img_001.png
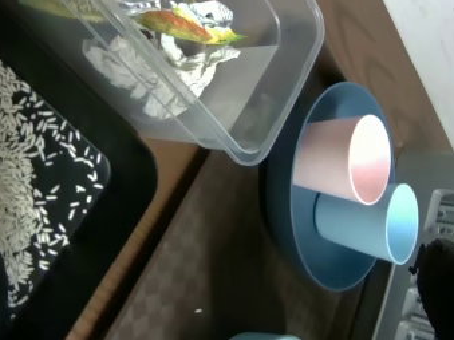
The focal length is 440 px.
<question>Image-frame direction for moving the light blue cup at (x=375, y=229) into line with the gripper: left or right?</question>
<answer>Left.</answer>
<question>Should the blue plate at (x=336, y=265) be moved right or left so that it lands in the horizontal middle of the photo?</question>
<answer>Left.</answer>
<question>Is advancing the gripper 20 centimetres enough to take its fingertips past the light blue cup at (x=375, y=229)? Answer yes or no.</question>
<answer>No.</answer>
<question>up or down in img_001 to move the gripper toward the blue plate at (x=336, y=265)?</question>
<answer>Down.</answer>
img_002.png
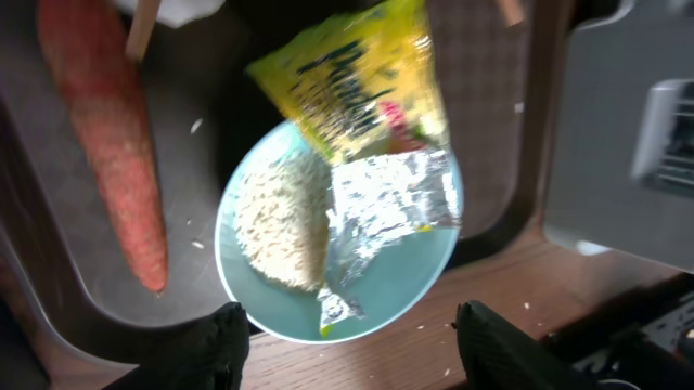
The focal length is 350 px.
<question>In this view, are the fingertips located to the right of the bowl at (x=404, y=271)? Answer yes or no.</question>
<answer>No.</answer>
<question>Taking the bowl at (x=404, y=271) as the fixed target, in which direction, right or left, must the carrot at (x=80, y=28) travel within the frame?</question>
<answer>Right.</answer>
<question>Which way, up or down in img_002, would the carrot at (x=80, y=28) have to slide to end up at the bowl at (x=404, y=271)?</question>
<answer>Down.</answer>
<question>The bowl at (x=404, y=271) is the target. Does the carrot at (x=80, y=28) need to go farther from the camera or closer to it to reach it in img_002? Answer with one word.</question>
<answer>Farther.</answer>
